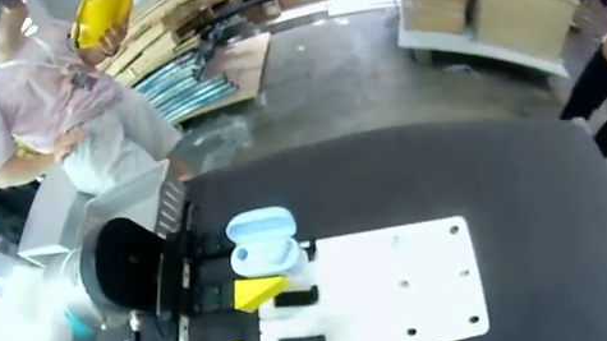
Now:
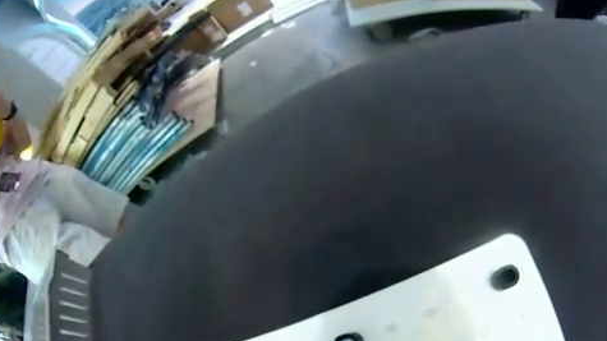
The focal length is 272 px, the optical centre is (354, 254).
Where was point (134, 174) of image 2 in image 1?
[169, 117]
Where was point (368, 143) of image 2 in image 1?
[417, 170]
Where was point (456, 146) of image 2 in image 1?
[453, 182]
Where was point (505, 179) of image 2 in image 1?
[468, 199]
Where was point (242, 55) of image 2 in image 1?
[291, 36]
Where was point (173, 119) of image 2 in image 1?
[221, 79]
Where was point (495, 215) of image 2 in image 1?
[460, 211]
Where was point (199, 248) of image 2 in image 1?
[322, 192]
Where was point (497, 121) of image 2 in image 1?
[473, 176]
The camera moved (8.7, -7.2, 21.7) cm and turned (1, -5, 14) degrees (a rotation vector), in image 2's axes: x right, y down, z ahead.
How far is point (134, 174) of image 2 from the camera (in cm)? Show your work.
In image 1: (169, 117)
Lens distortion: too large to triangulate
Depth by eye ≈ 121.1 cm
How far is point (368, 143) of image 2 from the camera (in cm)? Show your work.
In image 1: (417, 170)
Lens distortion: too large to triangulate
Depth by eye ≈ 16.5 cm
